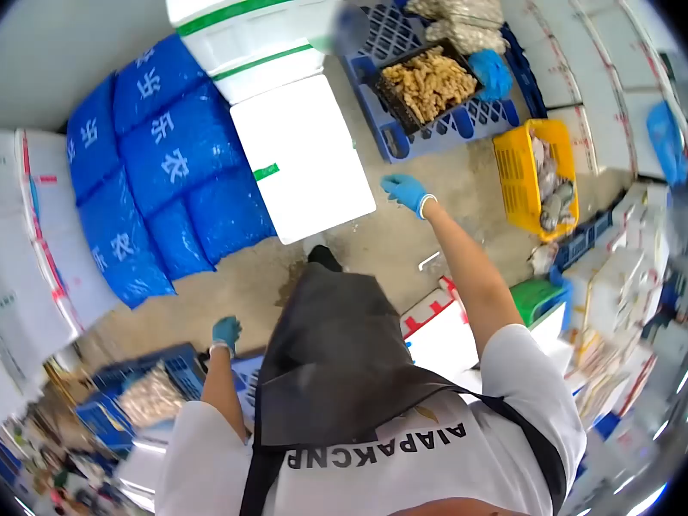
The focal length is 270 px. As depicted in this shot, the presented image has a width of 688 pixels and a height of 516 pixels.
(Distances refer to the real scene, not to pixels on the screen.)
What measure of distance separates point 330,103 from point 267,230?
0.54 meters

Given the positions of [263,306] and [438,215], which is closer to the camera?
[438,215]

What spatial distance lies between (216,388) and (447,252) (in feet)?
1.61

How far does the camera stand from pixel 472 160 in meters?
1.42

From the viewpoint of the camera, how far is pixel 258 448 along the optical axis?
0.17m

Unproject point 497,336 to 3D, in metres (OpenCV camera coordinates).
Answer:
(0.202, 0.102, 0.294)

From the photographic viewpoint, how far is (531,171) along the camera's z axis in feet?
3.67

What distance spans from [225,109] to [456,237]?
88.1 centimetres

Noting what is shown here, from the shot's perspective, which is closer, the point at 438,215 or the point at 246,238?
the point at 438,215

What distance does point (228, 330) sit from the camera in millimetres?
601

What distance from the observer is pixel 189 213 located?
946 millimetres

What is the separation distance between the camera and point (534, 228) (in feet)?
4.06

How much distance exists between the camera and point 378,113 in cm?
113.0

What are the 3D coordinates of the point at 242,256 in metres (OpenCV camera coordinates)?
(-0.504, -0.008, 1.250)

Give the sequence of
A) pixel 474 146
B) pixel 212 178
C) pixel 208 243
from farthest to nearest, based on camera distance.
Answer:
1. pixel 474 146
2. pixel 208 243
3. pixel 212 178

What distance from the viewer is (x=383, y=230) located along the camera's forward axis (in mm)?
1416

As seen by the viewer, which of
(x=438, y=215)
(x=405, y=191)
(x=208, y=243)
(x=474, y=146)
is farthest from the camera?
(x=474, y=146)

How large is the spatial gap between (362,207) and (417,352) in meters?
0.69

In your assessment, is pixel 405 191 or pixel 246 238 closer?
pixel 405 191

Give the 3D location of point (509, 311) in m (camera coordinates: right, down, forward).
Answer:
(0.253, 0.081, 0.341)

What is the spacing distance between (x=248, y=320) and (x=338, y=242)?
665mm

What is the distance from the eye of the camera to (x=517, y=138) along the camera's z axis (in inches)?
44.95

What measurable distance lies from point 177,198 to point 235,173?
27.4 cm
